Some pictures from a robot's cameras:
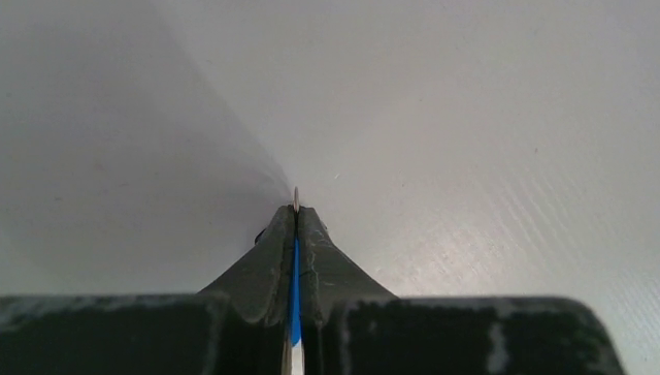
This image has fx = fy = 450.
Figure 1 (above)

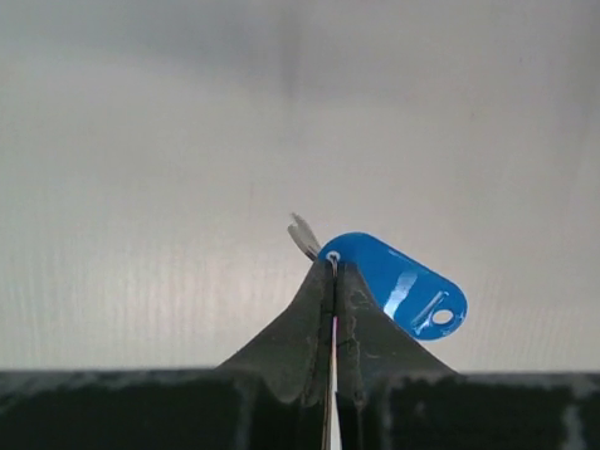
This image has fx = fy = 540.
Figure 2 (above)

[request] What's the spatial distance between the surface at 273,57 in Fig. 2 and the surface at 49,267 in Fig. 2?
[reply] ~12.1 centimetres
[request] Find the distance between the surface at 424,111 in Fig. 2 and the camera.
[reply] ~23.6 centimetres
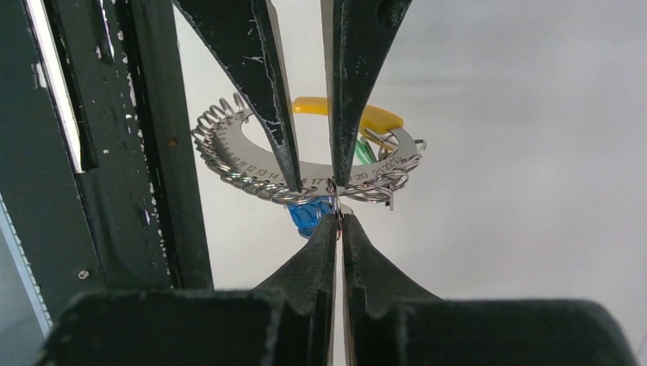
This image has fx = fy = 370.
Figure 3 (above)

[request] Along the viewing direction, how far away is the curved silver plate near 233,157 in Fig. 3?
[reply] ~18.2 centimetres
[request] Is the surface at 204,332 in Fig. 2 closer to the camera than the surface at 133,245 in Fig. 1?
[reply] no
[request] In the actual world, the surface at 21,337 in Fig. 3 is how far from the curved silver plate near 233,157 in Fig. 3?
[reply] ~37.5 centimetres
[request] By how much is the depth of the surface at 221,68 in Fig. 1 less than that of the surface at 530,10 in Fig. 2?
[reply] 8.0 centimetres
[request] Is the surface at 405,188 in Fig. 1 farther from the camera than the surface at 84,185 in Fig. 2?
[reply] no
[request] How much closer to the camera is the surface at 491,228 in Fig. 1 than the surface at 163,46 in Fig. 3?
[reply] 13.6 centimetres
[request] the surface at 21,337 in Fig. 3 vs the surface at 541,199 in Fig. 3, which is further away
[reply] the surface at 541,199 in Fig. 3
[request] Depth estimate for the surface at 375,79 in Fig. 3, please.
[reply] ~10.9 centimetres
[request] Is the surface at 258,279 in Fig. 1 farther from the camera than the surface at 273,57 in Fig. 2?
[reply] no
